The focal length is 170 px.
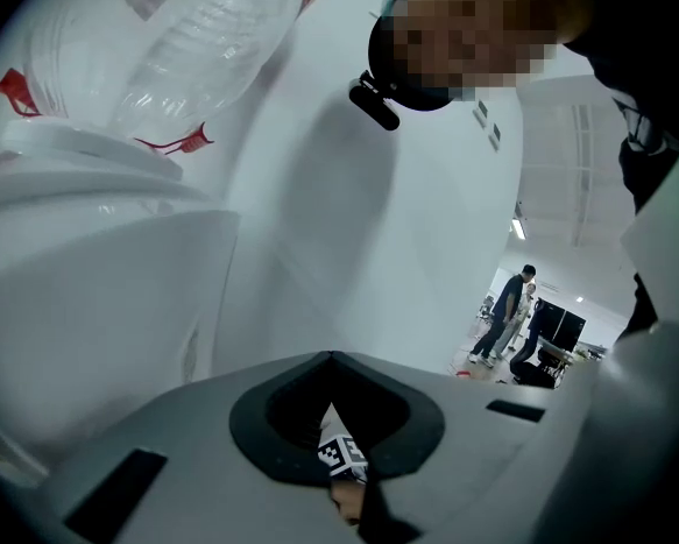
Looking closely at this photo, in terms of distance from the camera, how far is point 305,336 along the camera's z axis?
355mm

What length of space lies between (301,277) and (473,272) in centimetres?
61.5

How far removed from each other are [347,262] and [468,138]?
531mm

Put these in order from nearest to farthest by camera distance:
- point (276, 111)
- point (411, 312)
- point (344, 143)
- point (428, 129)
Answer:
point (276, 111)
point (344, 143)
point (428, 129)
point (411, 312)

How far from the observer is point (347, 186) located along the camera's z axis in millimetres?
290

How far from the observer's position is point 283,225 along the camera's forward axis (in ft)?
0.885

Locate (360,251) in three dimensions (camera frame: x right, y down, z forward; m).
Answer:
(0.041, -0.041, 0.341)

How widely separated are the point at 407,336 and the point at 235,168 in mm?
572

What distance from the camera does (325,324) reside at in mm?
364

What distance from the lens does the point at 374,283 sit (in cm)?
38.1

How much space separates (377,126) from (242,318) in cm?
44.4

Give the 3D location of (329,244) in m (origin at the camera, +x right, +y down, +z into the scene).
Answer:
(-0.019, -0.050, 0.311)

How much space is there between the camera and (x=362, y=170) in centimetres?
29.1

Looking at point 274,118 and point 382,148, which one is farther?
point 382,148

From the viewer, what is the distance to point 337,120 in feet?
0.798

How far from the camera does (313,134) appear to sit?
23.8cm

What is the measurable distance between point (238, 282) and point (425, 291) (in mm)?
459

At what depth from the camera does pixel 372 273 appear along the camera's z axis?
370 mm

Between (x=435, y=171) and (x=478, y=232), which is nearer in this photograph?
(x=435, y=171)

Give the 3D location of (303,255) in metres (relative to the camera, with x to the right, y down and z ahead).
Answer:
(-0.063, -0.029, 0.300)

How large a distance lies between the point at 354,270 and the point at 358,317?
0.377ft

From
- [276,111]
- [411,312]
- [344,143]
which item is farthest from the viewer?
[411,312]

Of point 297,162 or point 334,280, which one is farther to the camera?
point 334,280
